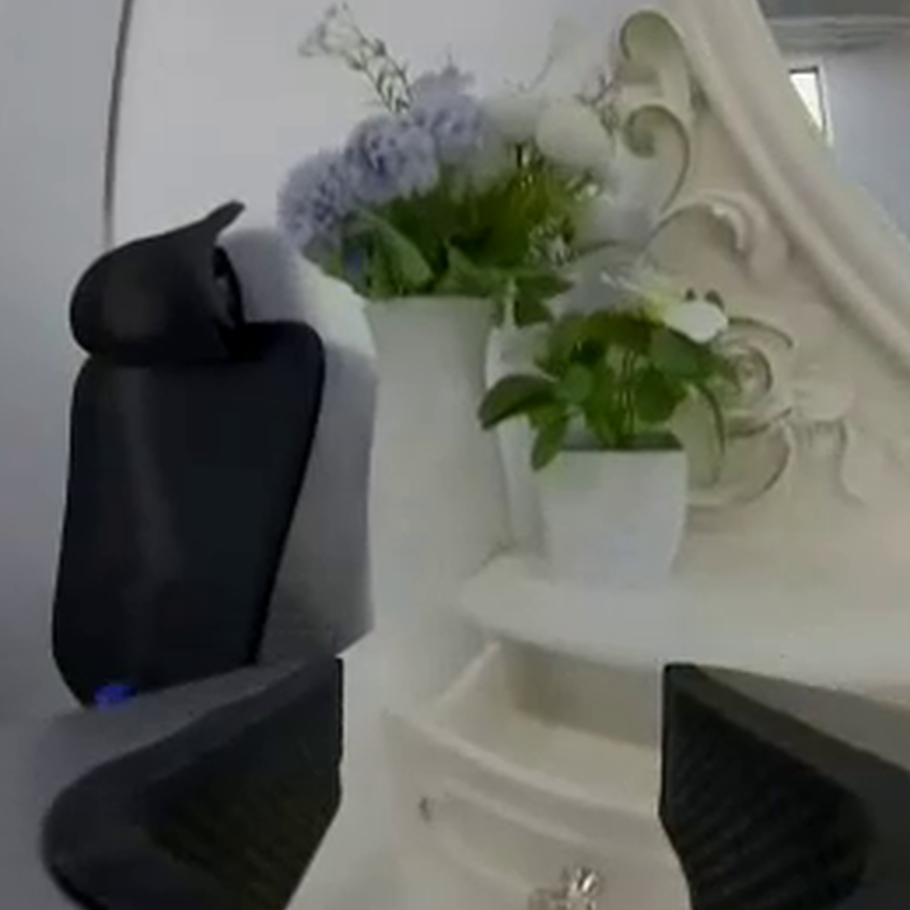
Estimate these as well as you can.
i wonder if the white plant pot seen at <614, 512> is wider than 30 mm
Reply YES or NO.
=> YES
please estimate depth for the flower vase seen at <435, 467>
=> Around 28.9 cm
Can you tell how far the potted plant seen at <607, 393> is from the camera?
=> Around 21.8 cm
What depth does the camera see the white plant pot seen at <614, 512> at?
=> Around 22.8 cm
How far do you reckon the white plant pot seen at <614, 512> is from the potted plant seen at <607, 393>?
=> Around 5.3 cm
